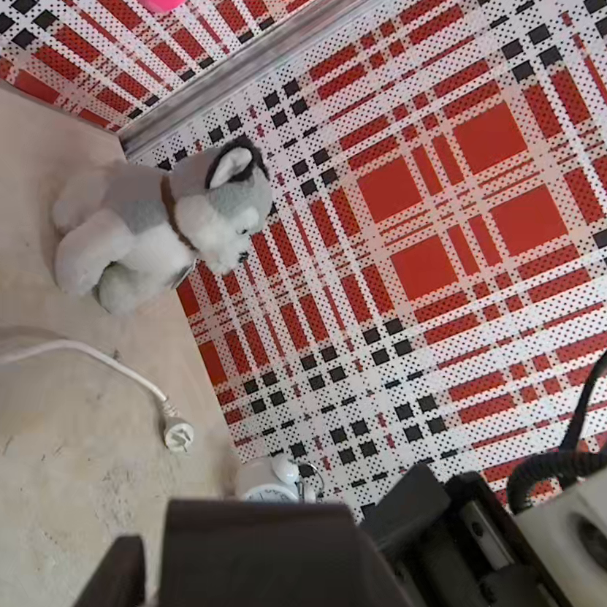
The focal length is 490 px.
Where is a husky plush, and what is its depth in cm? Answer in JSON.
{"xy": [141, 220], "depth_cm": 49.8}
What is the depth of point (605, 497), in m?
0.154
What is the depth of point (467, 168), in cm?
67.2
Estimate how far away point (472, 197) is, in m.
0.670
